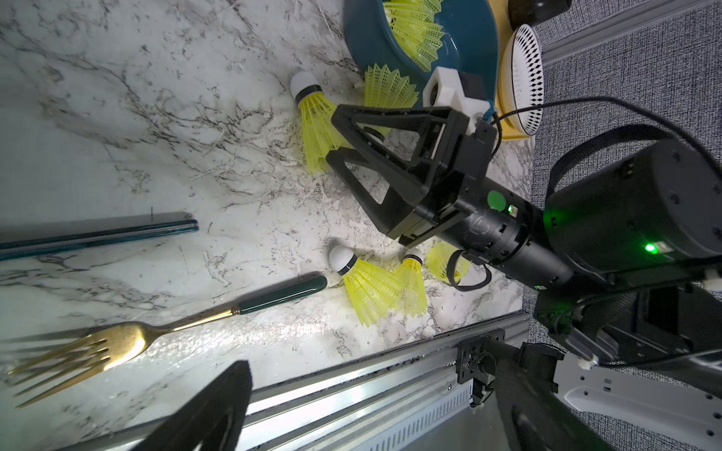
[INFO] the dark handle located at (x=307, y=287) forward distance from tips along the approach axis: 13 centimetres
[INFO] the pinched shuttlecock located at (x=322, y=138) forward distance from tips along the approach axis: 16 centimetres
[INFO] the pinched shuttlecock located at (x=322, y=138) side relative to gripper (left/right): left
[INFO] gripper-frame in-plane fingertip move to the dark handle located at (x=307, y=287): 6 centimetres to the left, 7 centimetres down
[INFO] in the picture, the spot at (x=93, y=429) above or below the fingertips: below
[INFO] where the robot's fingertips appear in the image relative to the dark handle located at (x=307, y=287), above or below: below
